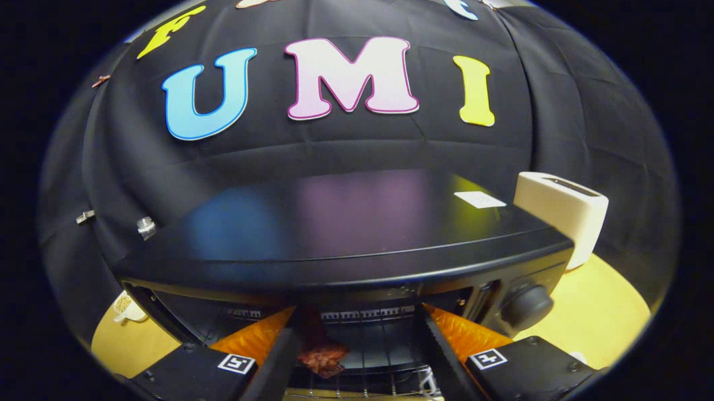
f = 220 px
is the spot at (443, 166) closer than 100 centimeters to the camera
(yes/no)
=> yes
Does the spot at (500, 165) fall at a range of less than 100 centimeters from the camera? (yes/no)
=> yes
What's the z-distance of the spot at (209, 181) from the camera (cm)?
=> about 56.0 centimeters
What distance separates the spot at (264, 275) from the camera (cm)?
=> about 8.8 centimeters
Distance of the spot at (360, 162) from the lens (cm)?
=> about 59.8 centimeters
What depth does the camera see the spot at (284, 291) at (cm)?
=> about 8.1 centimeters
